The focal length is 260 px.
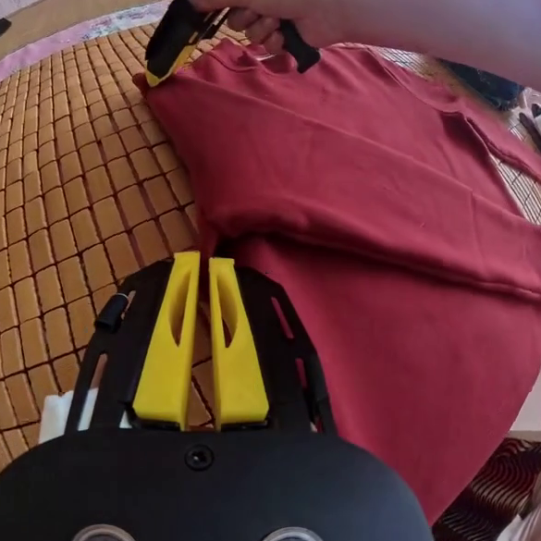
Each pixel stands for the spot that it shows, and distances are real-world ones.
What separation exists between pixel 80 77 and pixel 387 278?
44.2 cm

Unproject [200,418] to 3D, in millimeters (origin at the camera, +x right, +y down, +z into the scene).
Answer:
(-39, 91, 142)

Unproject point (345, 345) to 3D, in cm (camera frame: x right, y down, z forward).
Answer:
(5.1, 5.0, 17.1)

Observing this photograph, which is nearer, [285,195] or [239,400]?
[239,400]

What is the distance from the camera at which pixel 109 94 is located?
0.23 meters

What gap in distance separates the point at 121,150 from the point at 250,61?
199 mm

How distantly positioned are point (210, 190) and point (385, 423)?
0.20 metres

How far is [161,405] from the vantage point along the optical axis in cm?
5.9

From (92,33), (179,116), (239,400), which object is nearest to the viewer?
(239,400)

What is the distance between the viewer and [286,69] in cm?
27.4

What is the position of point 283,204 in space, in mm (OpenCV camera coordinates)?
(10, -44, 175)

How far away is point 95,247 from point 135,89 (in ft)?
0.71

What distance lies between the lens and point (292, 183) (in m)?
0.20

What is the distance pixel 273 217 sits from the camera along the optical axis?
16.9 cm

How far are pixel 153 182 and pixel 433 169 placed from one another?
0.932 ft

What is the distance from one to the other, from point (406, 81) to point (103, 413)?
516 millimetres

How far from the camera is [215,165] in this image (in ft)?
0.60

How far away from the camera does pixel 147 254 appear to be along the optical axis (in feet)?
0.56

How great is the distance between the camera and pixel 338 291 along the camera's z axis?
0.600ft

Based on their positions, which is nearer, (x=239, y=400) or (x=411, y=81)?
(x=239, y=400)

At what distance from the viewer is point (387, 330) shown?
0.18 metres

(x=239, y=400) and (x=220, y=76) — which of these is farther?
(x=220, y=76)

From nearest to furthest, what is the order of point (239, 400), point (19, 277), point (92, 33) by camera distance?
point (239, 400) < point (19, 277) < point (92, 33)
